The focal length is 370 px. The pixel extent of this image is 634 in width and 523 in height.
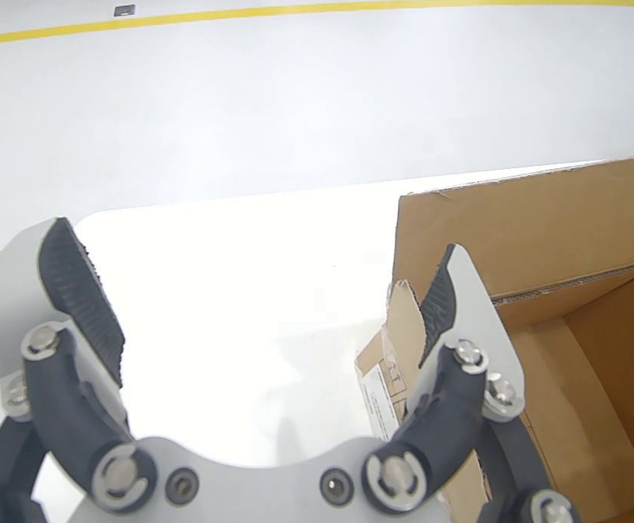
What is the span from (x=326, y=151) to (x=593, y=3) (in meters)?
2.303

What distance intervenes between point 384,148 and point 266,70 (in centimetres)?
70.1

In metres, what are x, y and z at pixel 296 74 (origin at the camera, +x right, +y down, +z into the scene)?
(-0.092, -0.896, 1.672)

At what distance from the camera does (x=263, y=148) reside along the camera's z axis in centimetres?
143.1

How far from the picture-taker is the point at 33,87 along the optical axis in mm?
1450

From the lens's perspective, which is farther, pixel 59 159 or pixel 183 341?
pixel 59 159

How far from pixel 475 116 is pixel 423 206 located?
1637 mm

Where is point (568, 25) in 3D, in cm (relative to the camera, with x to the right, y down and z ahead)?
(149.1, -138.5, 214.2)

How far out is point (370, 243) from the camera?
0.558 metres

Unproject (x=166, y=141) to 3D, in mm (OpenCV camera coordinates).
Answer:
(-615, -490, 1391)

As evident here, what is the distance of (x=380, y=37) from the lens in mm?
1881

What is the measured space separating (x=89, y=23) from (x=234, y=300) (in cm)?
216.1

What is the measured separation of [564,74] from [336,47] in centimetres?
117.4

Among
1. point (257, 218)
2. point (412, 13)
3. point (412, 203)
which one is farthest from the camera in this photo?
point (412, 13)

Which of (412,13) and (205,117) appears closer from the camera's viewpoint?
(205,117)

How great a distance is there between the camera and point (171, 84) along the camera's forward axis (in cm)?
154.8

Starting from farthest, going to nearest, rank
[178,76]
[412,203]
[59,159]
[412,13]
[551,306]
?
[412,13], [178,76], [59,159], [551,306], [412,203]

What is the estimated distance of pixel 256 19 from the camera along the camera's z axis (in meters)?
1.862

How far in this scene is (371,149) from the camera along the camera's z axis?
1.497 meters

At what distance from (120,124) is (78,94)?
1.070ft

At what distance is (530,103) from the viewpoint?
1.748 m

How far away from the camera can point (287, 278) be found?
1.692ft

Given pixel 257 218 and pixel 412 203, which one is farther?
pixel 257 218
